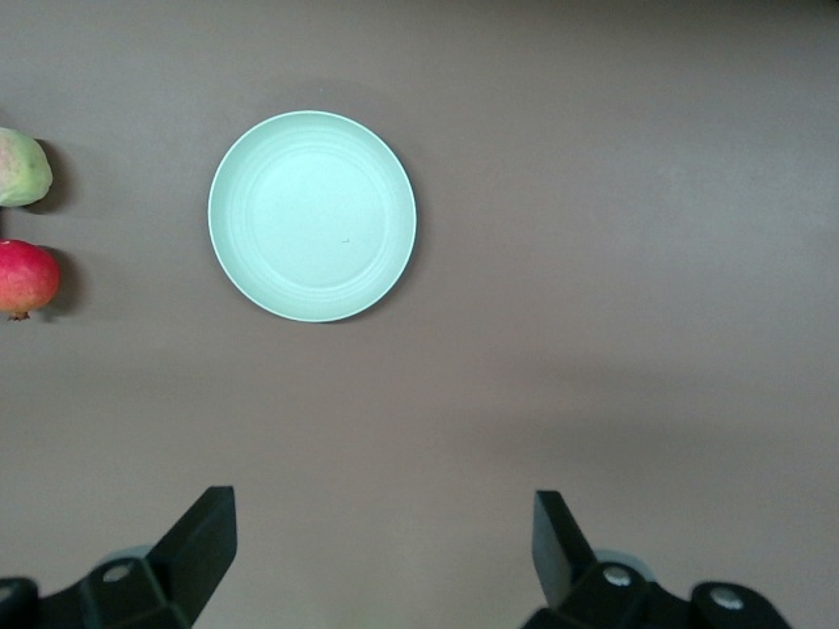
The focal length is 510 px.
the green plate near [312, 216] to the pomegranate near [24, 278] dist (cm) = 30.5
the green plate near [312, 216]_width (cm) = 22.7
